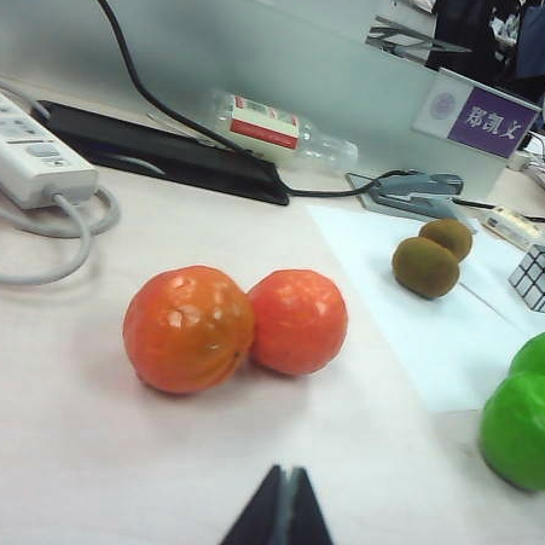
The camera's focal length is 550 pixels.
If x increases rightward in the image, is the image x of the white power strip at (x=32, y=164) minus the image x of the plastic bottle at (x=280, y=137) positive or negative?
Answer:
negative
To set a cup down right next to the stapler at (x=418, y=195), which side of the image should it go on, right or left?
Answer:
right
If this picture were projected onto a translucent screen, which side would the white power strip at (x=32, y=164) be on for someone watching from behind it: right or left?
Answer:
right
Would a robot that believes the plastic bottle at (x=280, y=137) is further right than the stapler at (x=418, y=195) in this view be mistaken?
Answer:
yes
